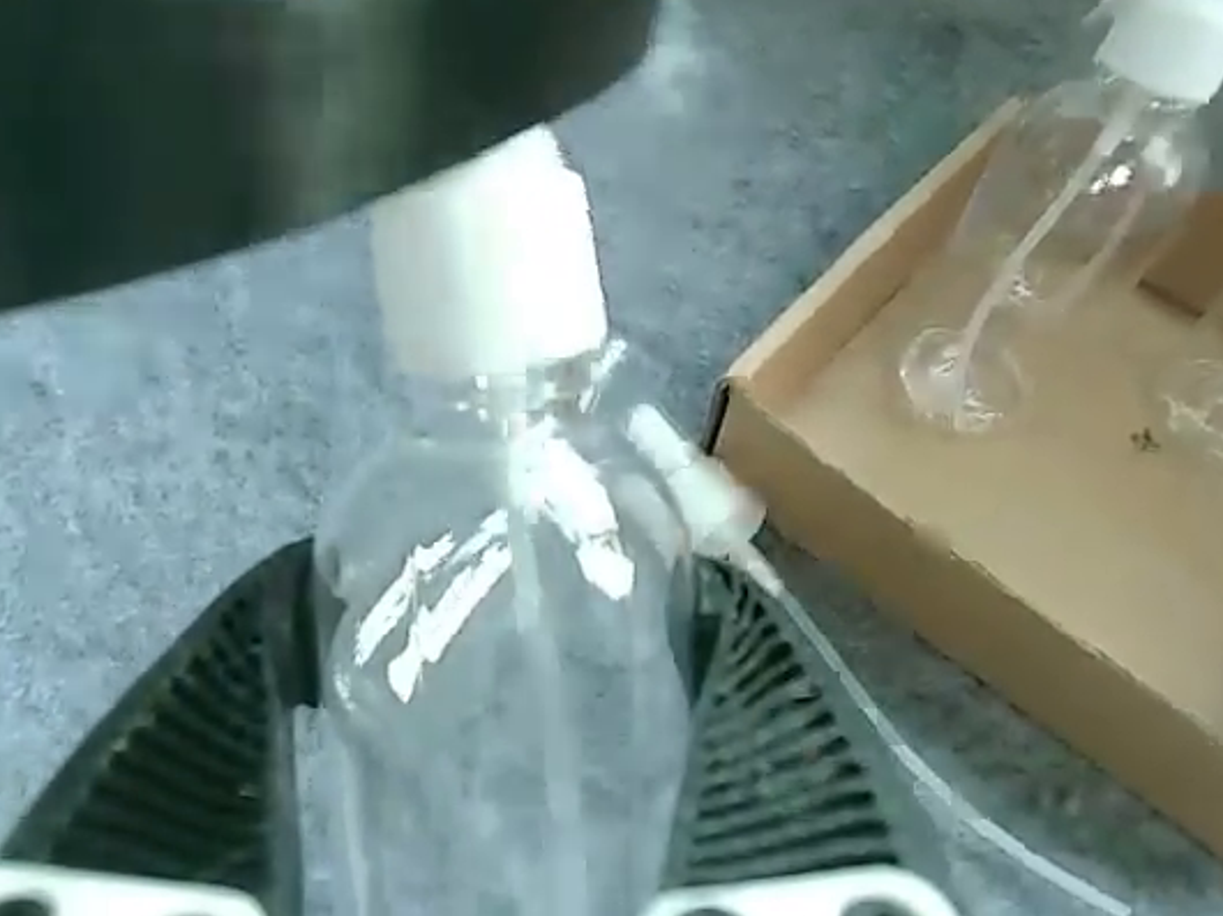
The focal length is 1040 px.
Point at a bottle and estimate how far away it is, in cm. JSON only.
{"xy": [1094, 174], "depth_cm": 22.0}
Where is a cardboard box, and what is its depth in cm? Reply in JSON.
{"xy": [1064, 554], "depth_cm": 25.9}
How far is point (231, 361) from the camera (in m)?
0.288
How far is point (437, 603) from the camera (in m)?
0.104
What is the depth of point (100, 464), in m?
0.266
